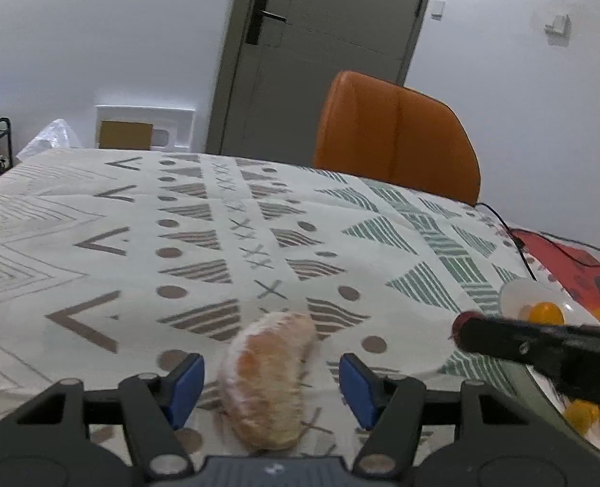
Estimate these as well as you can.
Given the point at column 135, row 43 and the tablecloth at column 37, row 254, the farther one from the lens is the point at column 135, row 43.
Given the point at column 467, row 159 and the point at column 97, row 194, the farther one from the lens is the point at column 467, row 159.
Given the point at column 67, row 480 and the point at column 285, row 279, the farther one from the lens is the point at column 285, row 279.
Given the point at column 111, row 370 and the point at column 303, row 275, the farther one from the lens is the point at column 303, row 275.
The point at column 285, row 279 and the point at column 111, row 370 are 133 millimeters apart.
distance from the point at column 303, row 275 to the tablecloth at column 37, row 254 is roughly 198 millimeters
